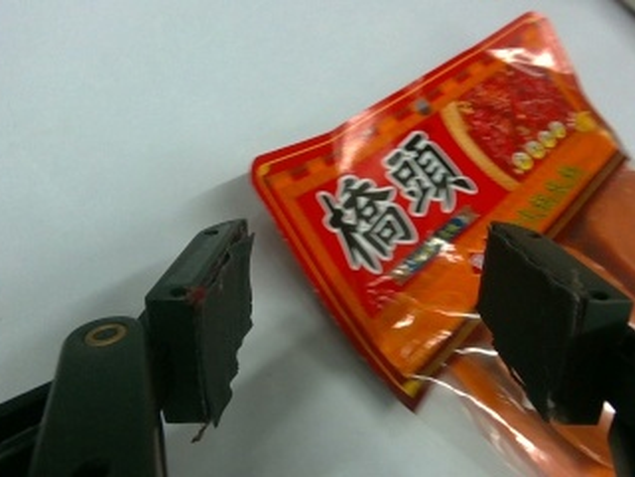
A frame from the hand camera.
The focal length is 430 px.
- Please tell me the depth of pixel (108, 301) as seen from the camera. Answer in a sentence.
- The photo places pixel (108, 301) at a depth of 12.6 cm.
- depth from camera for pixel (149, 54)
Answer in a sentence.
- From the viewpoint of this photo, pixel (149, 54) is 17.3 cm away.
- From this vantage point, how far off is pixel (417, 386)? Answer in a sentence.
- Pixel (417, 386) is at a depth of 12.7 cm.
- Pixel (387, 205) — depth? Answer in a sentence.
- From the viewpoint of this photo, pixel (387, 205) is 15.2 cm away.
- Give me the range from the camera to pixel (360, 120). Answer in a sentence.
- The camera is separated from pixel (360, 120) by 16.6 cm.
